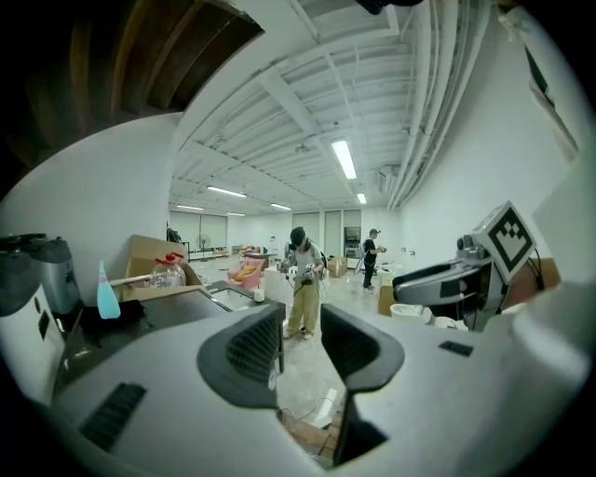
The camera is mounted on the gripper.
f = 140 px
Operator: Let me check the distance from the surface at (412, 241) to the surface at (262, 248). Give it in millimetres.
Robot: 4746 millimetres
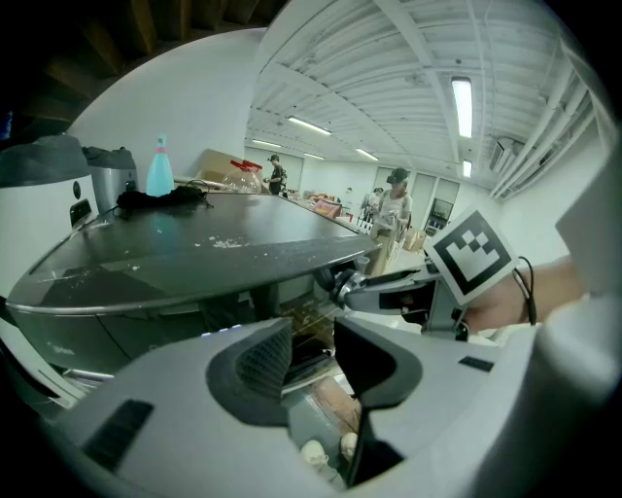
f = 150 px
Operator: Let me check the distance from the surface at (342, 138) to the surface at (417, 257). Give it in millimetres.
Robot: 4056 millimetres
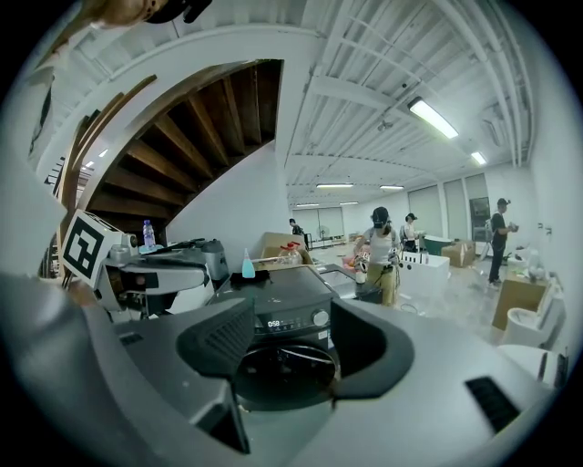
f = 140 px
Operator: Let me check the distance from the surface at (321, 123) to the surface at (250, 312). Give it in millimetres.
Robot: 2287 millimetres
